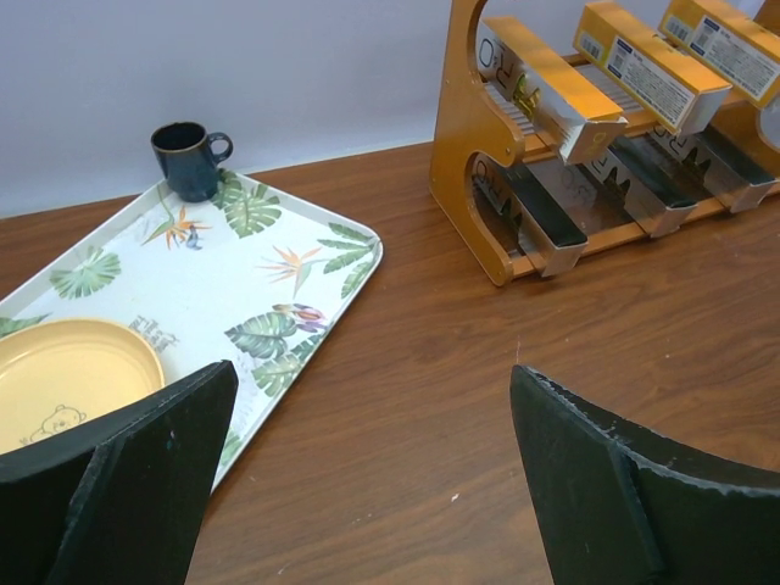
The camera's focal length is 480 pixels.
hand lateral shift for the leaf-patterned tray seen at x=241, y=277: Left 16.2 cm
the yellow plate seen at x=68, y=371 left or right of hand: Left
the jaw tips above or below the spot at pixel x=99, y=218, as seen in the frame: Below
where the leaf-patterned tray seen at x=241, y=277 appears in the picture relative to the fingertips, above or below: Above
